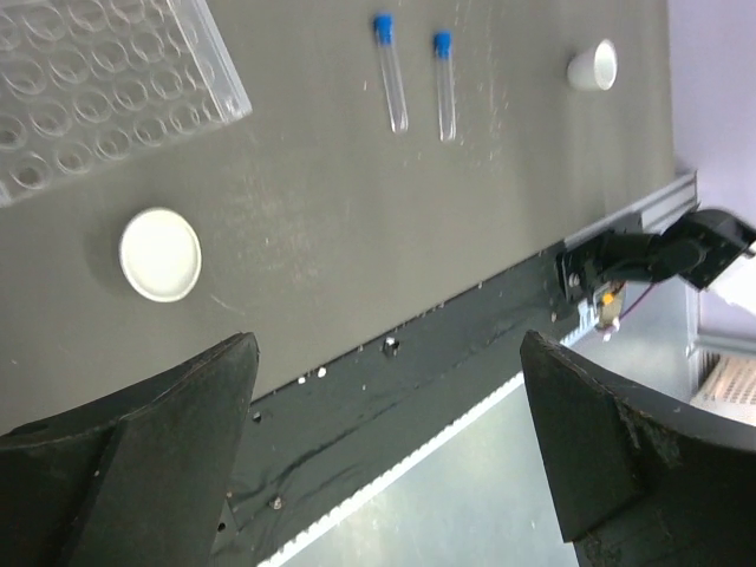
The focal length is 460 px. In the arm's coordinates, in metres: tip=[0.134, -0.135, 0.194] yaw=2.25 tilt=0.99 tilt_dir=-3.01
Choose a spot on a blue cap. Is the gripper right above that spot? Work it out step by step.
Blue cap: pixel (442, 40)
Where the gripper would land: (213, 298)
Gap right in the image ~ 0.188 m
Gap up in the image ~ 0.204 m
Image right, in the arm's axes = (cos(yaw), sin(yaw)) = (cos(2.25), sin(2.25)) = (-0.628, 0.778)
Image up, in the arm's axes = (-sin(yaw), cos(yaw)) = (-0.778, -0.628)
Move = gap right * image right + gap up * image up = 0.188 * (-0.628, 0.778) + 0.204 * (-0.778, -0.628) = (-0.277, 0.018) m
New position = tip + move = (0.134, -0.135) + (-0.277, 0.018) = (-0.143, -0.117) m
Length of the move = sqrt((-0.277)**2 + 0.018**2) = 0.278 m
Lined up (within 0.02 m)? 0.278 >= 0.02, so no
